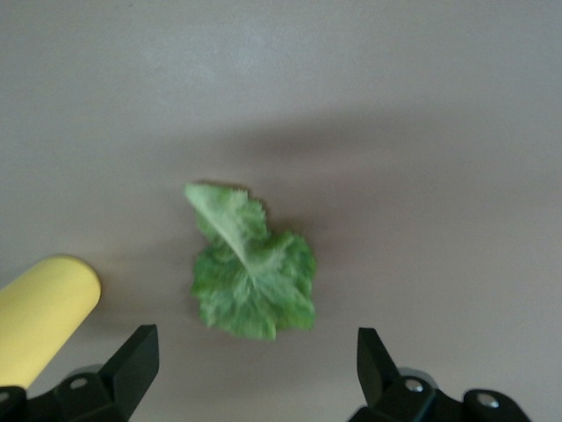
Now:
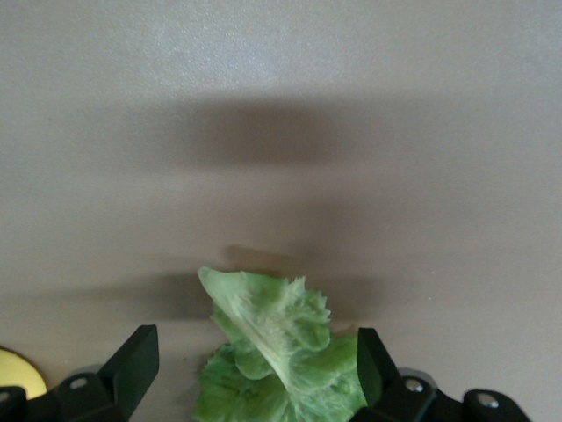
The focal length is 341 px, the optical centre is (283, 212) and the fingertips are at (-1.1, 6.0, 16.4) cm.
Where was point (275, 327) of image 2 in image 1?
[231, 222]
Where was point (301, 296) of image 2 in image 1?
[245, 202]
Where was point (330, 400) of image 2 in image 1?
[277, 277]
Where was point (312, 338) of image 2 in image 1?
[256, 230]
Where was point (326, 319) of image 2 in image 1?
[263, 217]
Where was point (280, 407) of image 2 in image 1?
[243, 280]
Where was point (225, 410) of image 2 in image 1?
[210, 287]
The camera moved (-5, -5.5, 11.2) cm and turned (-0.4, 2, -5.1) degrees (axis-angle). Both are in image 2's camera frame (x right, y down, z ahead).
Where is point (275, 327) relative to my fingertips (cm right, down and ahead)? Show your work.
Same point in image 1: (231, 222)
Lens distortion: small
With the camera's turn undone = (231, 222) rotated by (0.4, -2, 5.1) degrees = (218, 214)
Shift in y = 214 - 327 = -113 px
Pixels from centre = 214 - 212 = 2 px
Depth = (focal length × move down - pixels from centre × move ahead) / shift = (341 × (-5.5) - 2 × 11.2) / (-113) = (-1875.5 - 22.4) / (-113) = -1897.9 / (-113) = 16.8 cm
Right of the camera = (x - centre x) × depth / focal length = (275 - 283) × 16.8 / 341 = -0.4 cm
Down from the camera = (y - centre y) × depth / focal length = (327 - 212) × 16.8 / 341 = 5.7 cm
From the fingertips = (right, down, depth) - fingertips = (-0.4, 5.7, 16.8) - (-1.1, 6.0, 16.4) = (0.7, -0.3, 0.4) cm
If I closed now, would that point be between the fingertips? yes
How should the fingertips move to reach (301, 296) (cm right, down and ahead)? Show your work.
Same point in image 1: (245, 202)
Lens distortion: small
With the camera's turn undone = (245, 202) rotated by (0.4, -2, 5.1) degrees = (234, 196)
Shift in y = 196 - 296 = -100 px
Pixels from centre = 196 - 212 = -16 px
Depth = (focal length × move down - pixels from centre × move ahead) / shift = (341 × (-5.5) - (-16) × 11.2) / (-100) = (-1875.5 - (-179.2)) / (-100) = -1696.3 / (-100) = 17.0 cm
Right of the camera = (x - centre x) × depth / focal length = (301 - 283) × 17.0 / 341 = 0.9 cm
Down from the camera = (y - centre y) × depth / focal length = (296 - 212) × 17.0 / 341 = 4.2 cm
From the fingertips = (right, down, depth) - fingertips = (0.9, 4.2, 17.0) - (-1.1, 6.0, 16.4) = (2.0, -1.8, 0.6) cm
If I closed now, would that point be between the fingertips? maybe
